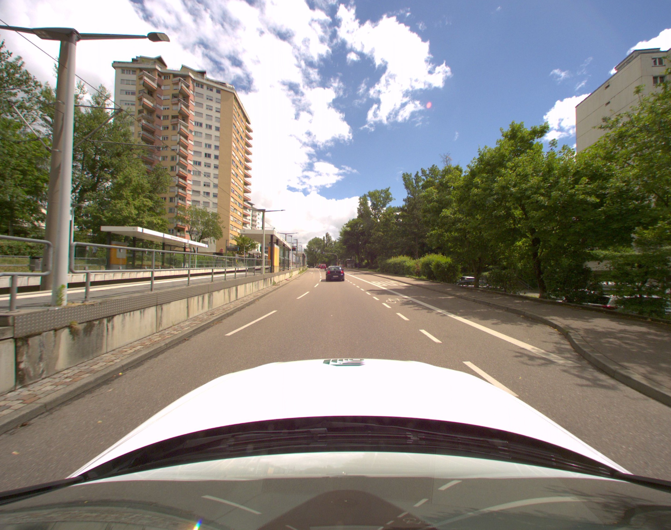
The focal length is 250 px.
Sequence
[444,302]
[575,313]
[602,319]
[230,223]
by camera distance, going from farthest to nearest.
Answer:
[230,223]
[444,302]
[575,313]
[602,319]

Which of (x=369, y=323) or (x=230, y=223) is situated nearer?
(x=369, y=323)

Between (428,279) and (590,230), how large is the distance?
45.2 ft

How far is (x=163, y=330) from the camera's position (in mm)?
5491

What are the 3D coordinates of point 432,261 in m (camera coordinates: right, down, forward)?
(7.07, -0.17, 19.24)

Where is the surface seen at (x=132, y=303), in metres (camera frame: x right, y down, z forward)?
(-3.89, 0.74, 4.70)

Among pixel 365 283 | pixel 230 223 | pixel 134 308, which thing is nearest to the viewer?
pixel 134 308

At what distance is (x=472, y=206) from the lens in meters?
10.8

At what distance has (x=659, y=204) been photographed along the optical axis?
26.6ft

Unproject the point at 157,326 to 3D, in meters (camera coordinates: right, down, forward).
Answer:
(-3.92, 1.33, 5.37)

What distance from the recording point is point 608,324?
557cm

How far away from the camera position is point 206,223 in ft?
206

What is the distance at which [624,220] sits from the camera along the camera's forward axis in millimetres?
7240

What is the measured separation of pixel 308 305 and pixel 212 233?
193ft

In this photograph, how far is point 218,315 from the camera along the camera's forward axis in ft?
23.7

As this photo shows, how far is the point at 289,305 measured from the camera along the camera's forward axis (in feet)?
31.7

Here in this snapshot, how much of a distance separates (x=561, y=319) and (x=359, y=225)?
6358cm

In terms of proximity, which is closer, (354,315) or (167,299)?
(167,299)

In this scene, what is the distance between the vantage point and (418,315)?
7.41 meters

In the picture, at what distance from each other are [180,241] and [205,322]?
19227 mm

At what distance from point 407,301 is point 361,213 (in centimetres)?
5004

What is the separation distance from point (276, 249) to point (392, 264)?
56.2 ft

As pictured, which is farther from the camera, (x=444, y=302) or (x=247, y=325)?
(x=444, y=302)
